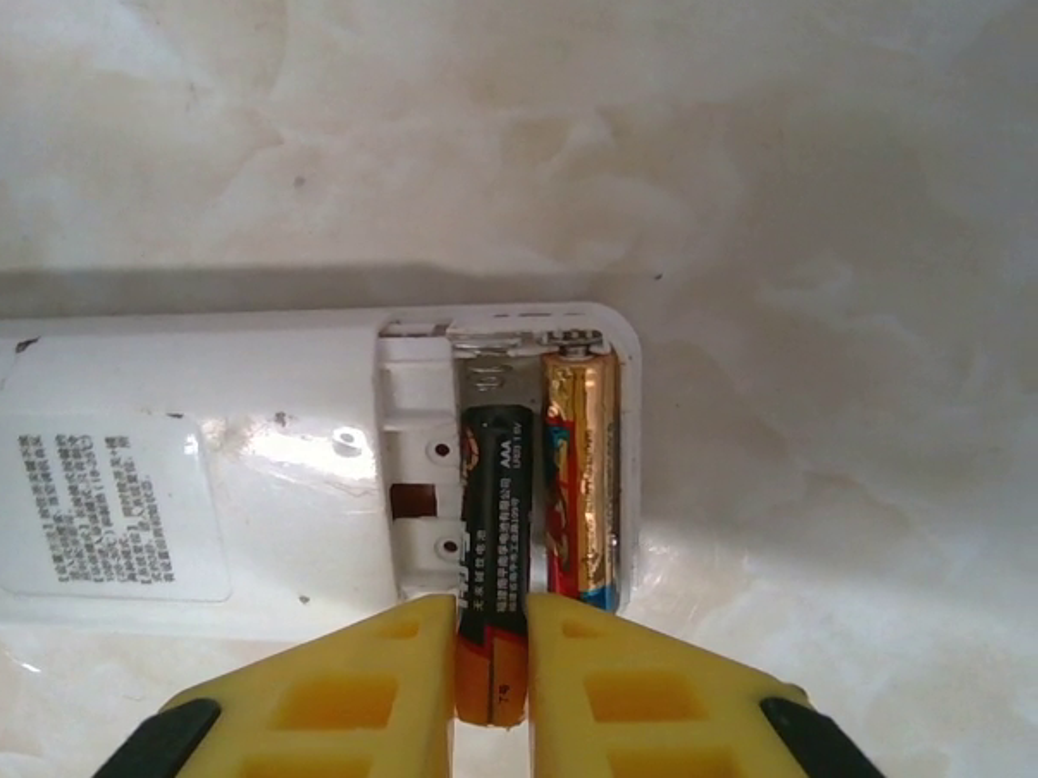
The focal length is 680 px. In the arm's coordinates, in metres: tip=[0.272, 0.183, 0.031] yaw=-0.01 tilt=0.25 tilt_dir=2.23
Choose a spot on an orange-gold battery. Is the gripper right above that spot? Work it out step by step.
Orange-gold battery: at (577, 487)
Going straight down, the gripper lands at: (492, 628)
Gap right in the picture ~ 0.011 m
Gap up in the picture ~ 0.018 m
Picture right, in the arm's axes = (cos(yaw), sin(yaw)) = (cos(-0.01), sin(-0.01)) = (1.000, -0.010)
Picture up, in the arm's axes = (-sin(yaw), cos(yaw)) = (0.010, 1.000)
Move = gap right * picture right + gap up * picture up = 0.011 * (1.000, -0.010) + 0.018 * (0.010, 1.000) = (0.011, 0.018) m
Target = tip + move = (0.272, 0.183) + (0.011, 0.018) = (0.283, 0.201) m
Distance to move = sqrt(0.011**2 + 0.018**2) = 0.021 m
Lined up (within 0.02 m)? 0.021 >= 0.02, so no
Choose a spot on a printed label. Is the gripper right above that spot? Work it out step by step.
Printed label: at (100, 510)
Going straight down, the gripper lands at: (492, 628)
Gap right in the picture ~ -0.061 m
Gap up in the picture ~ 0.011 m
Picture right, in the arm's axes = (cos(yaw), sin(yaw)) = (cos(-0.01), sin(-0.01)) = (1.000, -0.010)
Picture up, in the arm's axes = (-sin(yaw), cos(yaw)) = (0.010, 1.000)
Move = gap right * picture right + gap up * picture up = -0.061 * (1.000, -0.010) + 0.011 * (0.010, 1.000) = (-0.061, 0.012) m
Target = tip + move = (0.272, 0.183) + (-0.061, 0.012) = (0.211, 0.195) m
Distance to move = sqrt((-0.061)**2 + 0.012**2) = 0.062 m
Lined up (within 0.02 m)? 0.062 >= 0.02, so no
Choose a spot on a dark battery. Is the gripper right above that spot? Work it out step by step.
Dark battery: at (491, 522)
Going straight down, the gripper lands at: (492, 628)
Gap right in the picture ~ 0.000 m
Gap up in the picture ~ 0.015 m
Picture right, in the arm's axes = (cos(yaw), sin(yaw)) = (cos(-0.01), sin(-0.01)) = (1.000, -0.010)
Picture up, in the arm's axes = (-sin(yaw), cos(yaw)) = (0.010, 1.000)
Move = gap right * picture right + gap up * picture up = 0.000 * (1.000, -0.010) + 0.015 * (0.010, 1.000) = (0.000, 0.015) m
Target = tip + move = (0.272, 0.183) + (0.000, 0.015) = (0.272, 0.198) m
Distance to move = sqrt(0.000**2 + 0.015**2) = 0.015 m
Lined up (within 0.02 m)? 0.015 < 0.02, so yes
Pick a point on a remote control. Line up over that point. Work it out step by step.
Remote control: at (197, 470)
Going straight down, the gripper lands at: (492, 628)
Gap right in the picture ~ -0.044 m
Gap up in the picture ~ 0.019 m
Picture right, in the arm's axes = (cos(yaw), sin(yaw)) = (cos(-0.01), sin(-0.01)) = (1.000, -0.010)
Picture up, in the arm's axes = (-sin(yaw), cos(yaw)) = (0.010, 1.000)
Move = gap right * picture right + gap up * picture up = -0.044 * (1.000, -0.010) + 0.019 * (0.010, 1.000) = (-0.044, 0.019) m
Target = tip + move = (0.272, 0.183) + (-0.044, 0.019) = (0.228, 0.202) m
Distance to move = sqrt((-0.044)**2 + 0.019**2) = 0.048 m
Lined up to begin with (within 0.02 m)? 0.048 >= 0.02, so no
